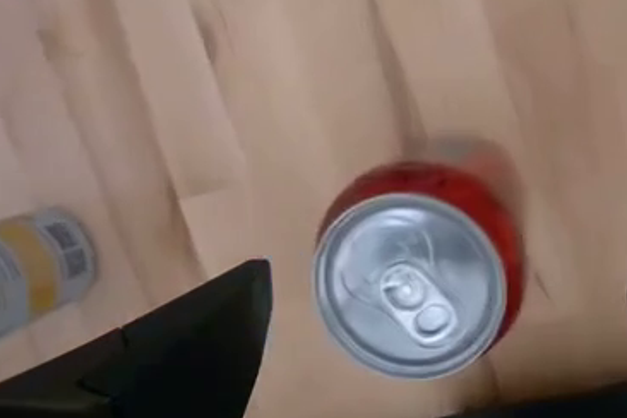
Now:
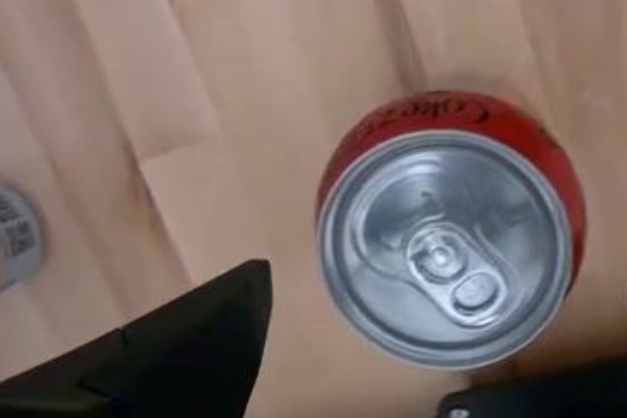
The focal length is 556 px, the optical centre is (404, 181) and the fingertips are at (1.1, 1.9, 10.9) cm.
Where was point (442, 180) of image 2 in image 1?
[408, 232]
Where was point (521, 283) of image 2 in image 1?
[468, 313]
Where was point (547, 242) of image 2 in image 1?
[487, 283]
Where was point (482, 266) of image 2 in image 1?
[437, 299]
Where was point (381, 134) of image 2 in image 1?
[364, 192]
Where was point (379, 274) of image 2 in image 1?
[360, 303]
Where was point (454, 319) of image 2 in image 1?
[417, 340]
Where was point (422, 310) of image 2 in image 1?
[392, 333]
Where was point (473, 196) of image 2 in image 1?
[432, 246]
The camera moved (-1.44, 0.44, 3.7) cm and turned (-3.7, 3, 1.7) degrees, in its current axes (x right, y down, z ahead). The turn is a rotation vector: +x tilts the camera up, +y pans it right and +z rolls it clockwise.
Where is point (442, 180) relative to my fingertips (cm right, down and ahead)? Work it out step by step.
Same point in image 1: (408, 232)
Lens distortion: small
Without the rotation = (408, 232) rotated by (3.7, -3, -1.7) degrees = (380, 196)
Disparity in x = 380 − 442 = -62 px
Pixels from centre = 380 − 404 = -24 px
Depth = (focal length × move right − pixels from centre × move ahead) ÷ disparity = (556 × (-1.44) − (-24) × 3.7) ÷ (-62) = (-800.64 − (-88.8)) ÷ (-62) = -711.84 ÷ (-62) = 11.5 cm
Right of the camera = (x − centre x) × depth ÷ focal length = (442 − 404) × 11.5 ÷ 556 = 0.8 cm
Down from the camera = (y − centre y) × depth ÷ focal length = (180 − 181) × 11.5 ÷ 556 = 0.0 cm
From the fingertips = (right, down, depth) − fingertips = (0.8, 0.0, 11.5) − (1.1, 1.9, 10.9) = (-0.3, -1.9, 0.6) cm
Between the fingers? maybe
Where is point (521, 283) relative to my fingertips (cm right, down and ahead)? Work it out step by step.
Same point in image 1: (468, 313)
Lens distortion: small
Without the rotation = (468, 313) rotated by (3.7, -3, -1.7) degrees = (441, 274)
Disparity in x = 441 − 521 = -80 px
Pixels from centre = 441 − 404 = 37 px
Depth = (focal length × move right − pixels from centre × move ahead) ÷ disparity = (556 × (-1.44) − 37 × 3.7) ÷ (-80) = (-800.64 − 136.9) ÷ (-80) = -937.54 ÷ (-80) = 11.7 cm
Right of the camera = (x − centre x) × depth ÷ focal length = (521 − 404) × 11.7 ÷ 556 = 2.5 cm
Down from the camera = (y − centre y) × depth ÷ focal length = (283 − 181) × 11.7 ÷ 556 = 2.1 cm
From the fingertips = (right, down, depth) − fingertips = (2.5, 2.1, 11.7) − (1.1, 1.9, 10.9) = (1.4, 0.2, 0.8) cm
Between the fingers? maybe
